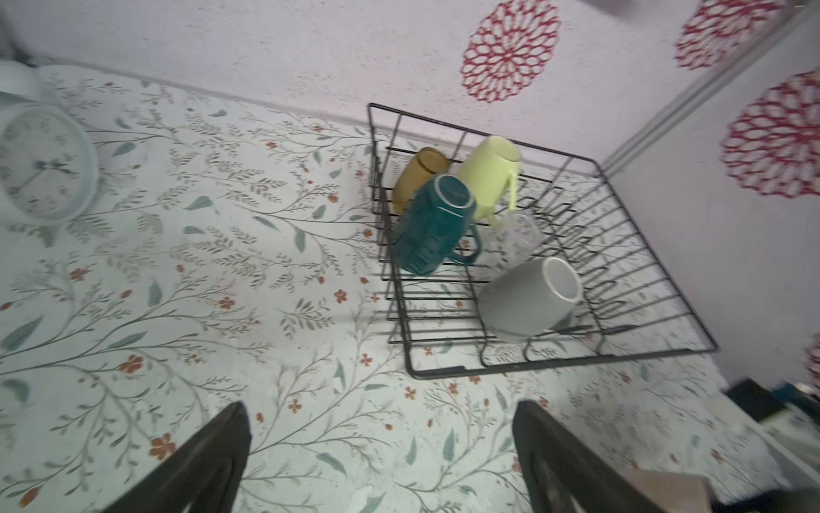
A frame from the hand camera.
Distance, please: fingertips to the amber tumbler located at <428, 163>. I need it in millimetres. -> around 327 mm
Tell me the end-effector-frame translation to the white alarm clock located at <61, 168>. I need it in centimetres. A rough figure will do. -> 32 cm left, 3 cm up, 22 cm forward
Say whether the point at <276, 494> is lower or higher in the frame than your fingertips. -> lower
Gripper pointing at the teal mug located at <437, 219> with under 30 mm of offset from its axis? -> nope
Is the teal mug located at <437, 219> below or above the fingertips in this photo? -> above
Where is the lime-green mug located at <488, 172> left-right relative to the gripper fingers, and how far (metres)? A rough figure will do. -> 0.14 m right
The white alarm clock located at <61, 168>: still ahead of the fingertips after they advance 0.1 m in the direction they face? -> yep
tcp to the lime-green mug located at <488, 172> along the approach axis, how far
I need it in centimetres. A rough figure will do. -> around 35 cm
